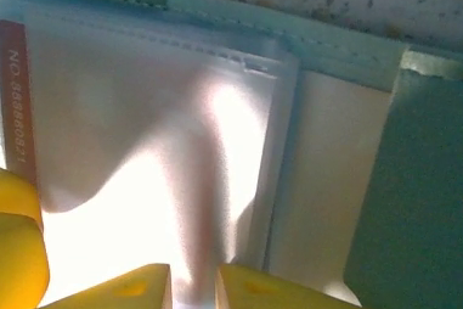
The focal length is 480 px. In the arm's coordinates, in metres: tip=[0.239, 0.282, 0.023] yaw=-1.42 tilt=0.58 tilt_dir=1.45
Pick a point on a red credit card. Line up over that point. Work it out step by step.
Red credit card: at (10, 33)
Going straight down, the gripper lands at: (198, 282)
Offset right in the picture: about -0.041 m
Offset up in the picture: about 0.048 m
Picture right, in the arm's axes = (cos(yaw), sin(yaw)) = (cos(-1.42), sin(-1.42)) = (0.150, -0.989)
Picture up, in the arm's axes = (-sin(yaw), cos(yaw)) = (0.989, 0.150)
Move = offset right * picture right + offset up * picture up = -0.041 * (0.150, -0.989) + 0.048 * (0.989, 0.150) = (0.041, 0.048) m
Goal = tip + move = (0.239, 0.282) + (0.041, 0.048) = (0.280, 0.330) m
Distance to move = sqrt(0.041^2 + 0.048^2) = 0.063 m
Lined up already (within 0.02 m)? 0.063 >= 0.02, so no
